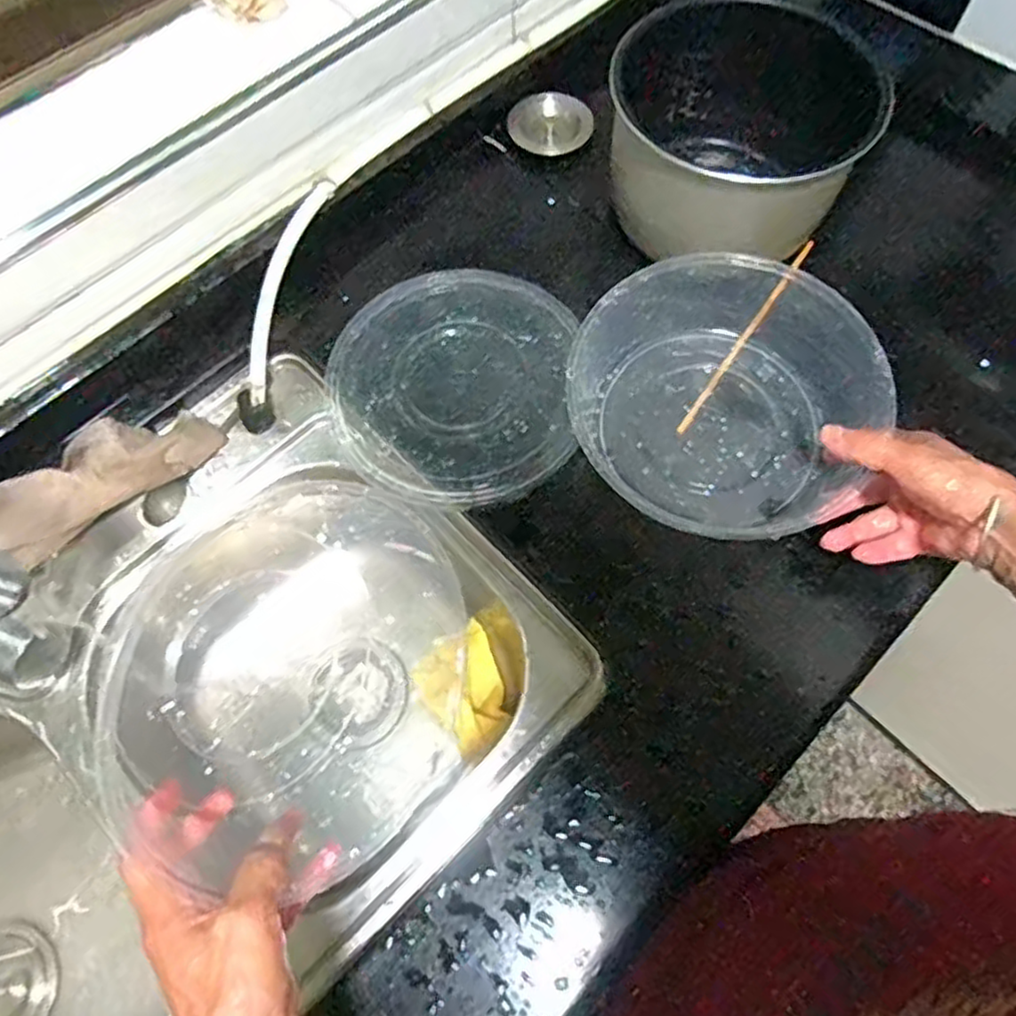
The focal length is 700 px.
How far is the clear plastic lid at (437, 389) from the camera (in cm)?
60.4
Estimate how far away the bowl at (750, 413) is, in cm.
54.3
